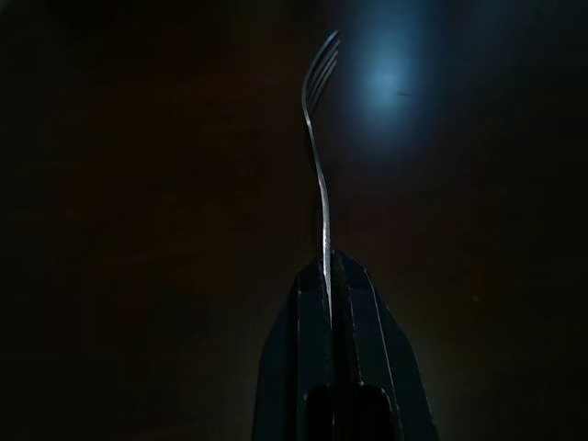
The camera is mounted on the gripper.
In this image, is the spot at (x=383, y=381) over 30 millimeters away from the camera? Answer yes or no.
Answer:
Yes.
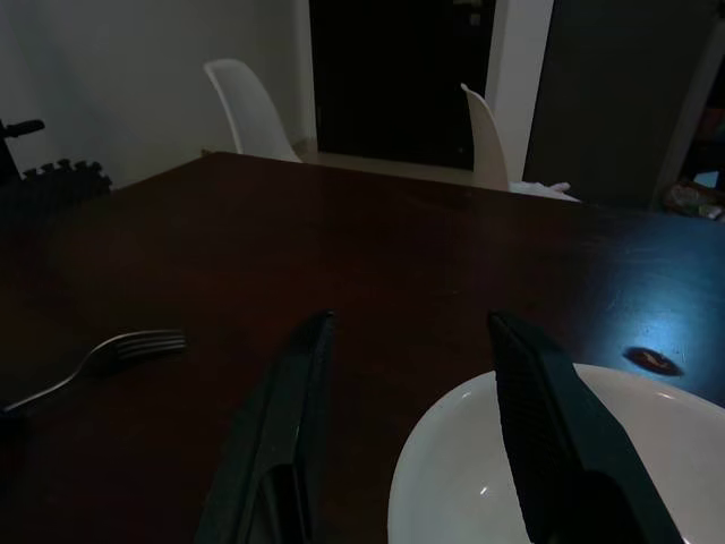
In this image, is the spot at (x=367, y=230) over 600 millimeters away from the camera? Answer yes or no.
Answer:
No.
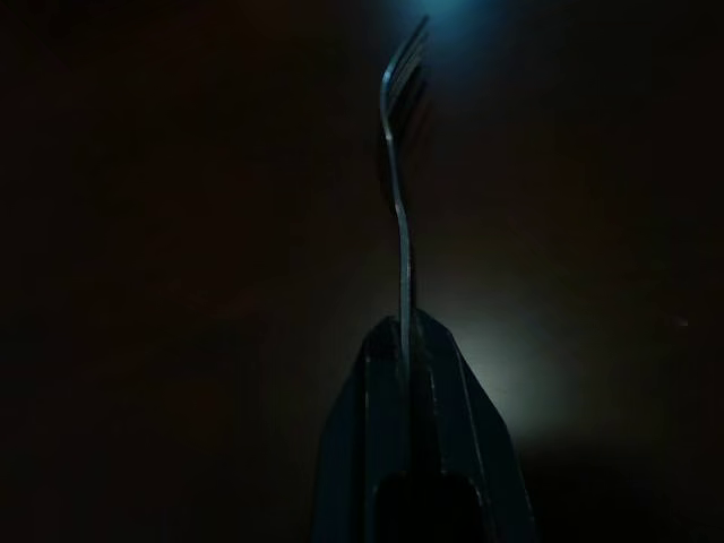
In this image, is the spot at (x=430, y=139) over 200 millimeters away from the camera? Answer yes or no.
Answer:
No.
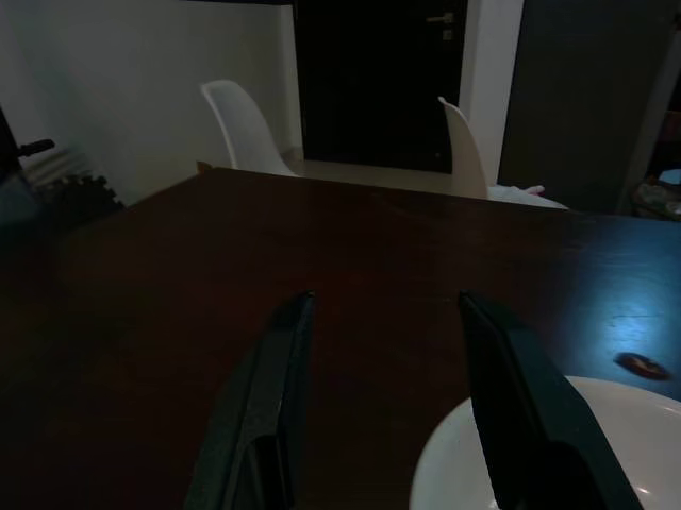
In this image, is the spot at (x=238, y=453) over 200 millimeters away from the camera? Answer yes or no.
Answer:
No.
